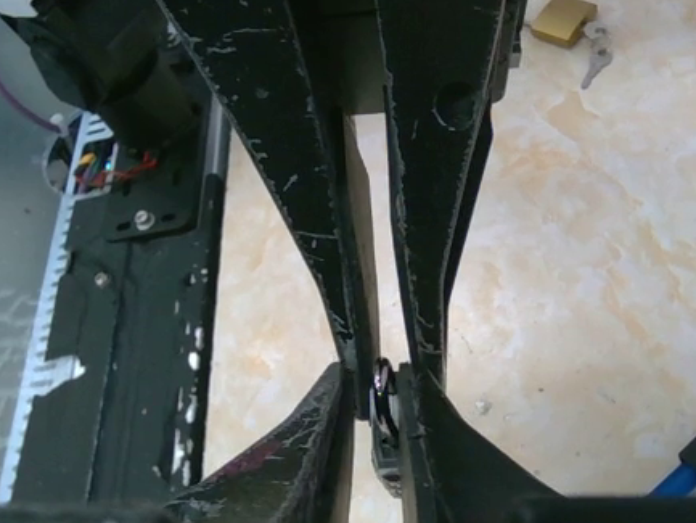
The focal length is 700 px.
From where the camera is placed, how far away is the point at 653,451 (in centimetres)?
33.1

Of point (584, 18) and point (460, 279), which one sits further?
point (584, 18)

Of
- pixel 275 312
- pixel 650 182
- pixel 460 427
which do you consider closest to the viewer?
pixel 460 427

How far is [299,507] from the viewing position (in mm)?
75

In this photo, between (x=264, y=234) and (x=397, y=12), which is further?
(x=264, y=234)

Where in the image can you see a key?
(381, 435)

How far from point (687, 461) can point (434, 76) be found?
271 mm

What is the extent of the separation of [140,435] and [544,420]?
0.239m

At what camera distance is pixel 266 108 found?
0.122m

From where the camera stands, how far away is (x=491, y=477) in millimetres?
84

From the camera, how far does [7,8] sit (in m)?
0.413

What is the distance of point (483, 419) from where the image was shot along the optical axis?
0.367 m

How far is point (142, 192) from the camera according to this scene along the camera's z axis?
0.516 metres

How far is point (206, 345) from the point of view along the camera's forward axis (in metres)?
0.447

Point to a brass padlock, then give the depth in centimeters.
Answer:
(563, 16), 47.4 centimeters

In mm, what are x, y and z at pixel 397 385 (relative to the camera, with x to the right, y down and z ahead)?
(10, 24, 133)

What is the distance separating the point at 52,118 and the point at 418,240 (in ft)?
1.772

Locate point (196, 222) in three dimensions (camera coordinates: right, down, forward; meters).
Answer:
(-0.104, -0.027, 0.495)

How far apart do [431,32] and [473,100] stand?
1.7 cm
